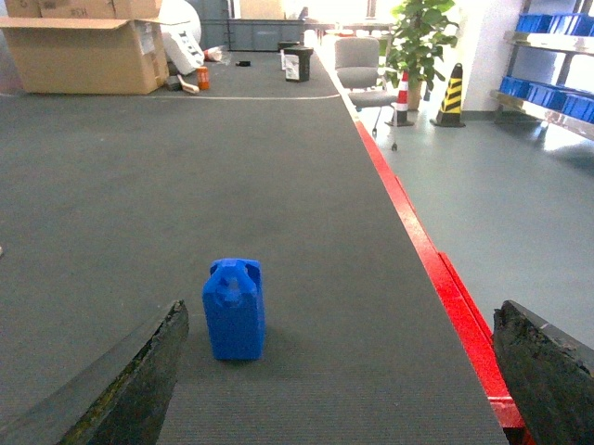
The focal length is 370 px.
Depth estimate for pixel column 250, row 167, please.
78.9 centimeters
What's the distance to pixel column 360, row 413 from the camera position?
30.0 centimeters
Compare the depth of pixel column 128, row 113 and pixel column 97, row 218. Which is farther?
pixel column 128, row 113
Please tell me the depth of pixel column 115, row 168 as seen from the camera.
77.5 centimeters
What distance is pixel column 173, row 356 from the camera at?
9.0 centimeters
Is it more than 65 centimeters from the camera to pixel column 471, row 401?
no
